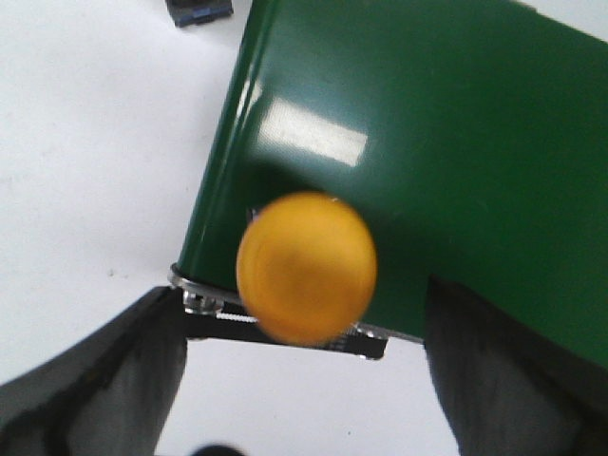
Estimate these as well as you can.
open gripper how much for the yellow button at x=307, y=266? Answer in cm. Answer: Approx. 4.6 centimetres.
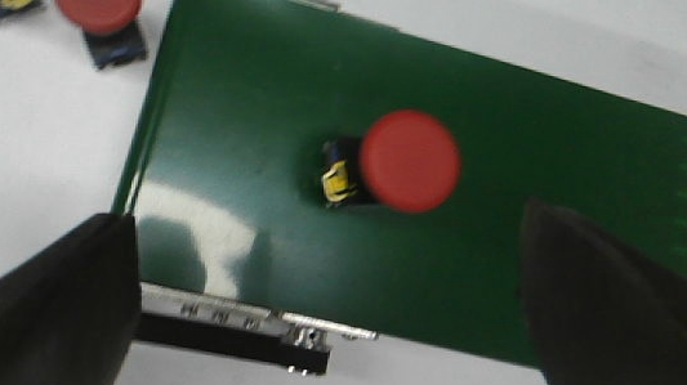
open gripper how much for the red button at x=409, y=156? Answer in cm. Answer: Approx. 3.4 centimetres.
